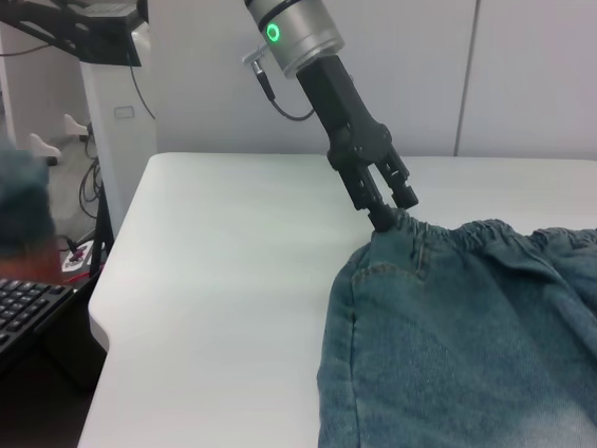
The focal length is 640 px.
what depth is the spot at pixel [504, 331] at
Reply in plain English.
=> Seen from the camera, the spot at pixel [504, 331] lies at a depth of 44.0 cm.
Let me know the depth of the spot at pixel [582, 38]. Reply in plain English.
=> The range from the camera to the spot at pixel [582, 38] is 80.0 cm.
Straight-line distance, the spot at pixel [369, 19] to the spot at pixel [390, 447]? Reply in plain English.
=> As the crow flies, the spot at pixel [369, 19] to the spot at pixel [390, 447] is 59.3 cm.
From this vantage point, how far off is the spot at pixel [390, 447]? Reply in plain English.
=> The spot at pixel [390, 447] appears at a camera distance of 31.3 cm.
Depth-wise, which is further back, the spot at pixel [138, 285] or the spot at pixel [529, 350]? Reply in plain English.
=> Between the spot at pixel [138, 285] and the spot at pixel [529, 350], the greater distance from the camera belongs to the spot at pixel [138, 285].
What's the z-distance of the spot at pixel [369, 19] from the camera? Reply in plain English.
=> The distance from the camera to the spot at pixel [369, 19] is 78.4 cm.
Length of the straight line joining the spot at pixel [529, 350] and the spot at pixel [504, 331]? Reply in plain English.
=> Taking depth into account, the spot at pixel [529, 350] and the spot at pixel [504, 331] are 2.5 cm apart.
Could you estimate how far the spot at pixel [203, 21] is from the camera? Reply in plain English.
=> The spot at pixel [203, 21] is at a depth of 79.7 cm.
